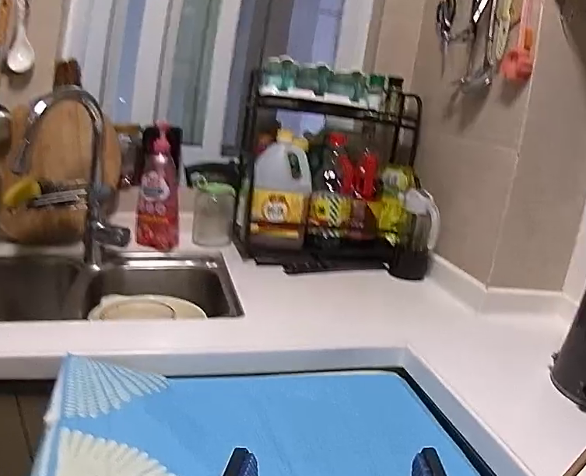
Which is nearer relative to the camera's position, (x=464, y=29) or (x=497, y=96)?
(x=497, y=96)

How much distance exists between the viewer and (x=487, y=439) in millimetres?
504

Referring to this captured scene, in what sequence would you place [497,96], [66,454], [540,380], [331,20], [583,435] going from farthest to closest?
[331,20] > [497,96] > [540,380] > [583,435] > [66,454]

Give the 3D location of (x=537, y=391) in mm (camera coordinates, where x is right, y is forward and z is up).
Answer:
(360, 611, -215)

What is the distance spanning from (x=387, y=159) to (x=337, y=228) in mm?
266

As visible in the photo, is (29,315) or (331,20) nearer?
(29,315)

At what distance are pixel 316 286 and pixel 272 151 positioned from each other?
1.040 feet

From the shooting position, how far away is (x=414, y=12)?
1.175 metres

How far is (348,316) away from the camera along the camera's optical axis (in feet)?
2.671

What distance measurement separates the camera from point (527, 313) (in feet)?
3.009

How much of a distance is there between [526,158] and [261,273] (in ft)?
1.877

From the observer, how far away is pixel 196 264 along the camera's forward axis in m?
1.039

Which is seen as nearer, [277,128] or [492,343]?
[492,343]

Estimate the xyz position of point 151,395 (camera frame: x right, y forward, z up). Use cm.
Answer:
(-18.2, 56.2, -19.1)

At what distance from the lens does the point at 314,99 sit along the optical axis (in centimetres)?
104.7

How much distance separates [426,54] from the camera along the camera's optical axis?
1.139m

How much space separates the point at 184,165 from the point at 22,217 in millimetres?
432

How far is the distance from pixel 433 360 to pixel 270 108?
2.207 feet

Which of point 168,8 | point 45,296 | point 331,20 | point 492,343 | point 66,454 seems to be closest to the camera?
point 66,454

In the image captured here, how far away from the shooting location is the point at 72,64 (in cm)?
105.5

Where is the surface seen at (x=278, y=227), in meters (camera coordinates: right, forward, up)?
(-0.032, 1.050, 0.024)

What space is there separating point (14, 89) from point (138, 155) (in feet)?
1.210

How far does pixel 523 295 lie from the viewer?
898 mm
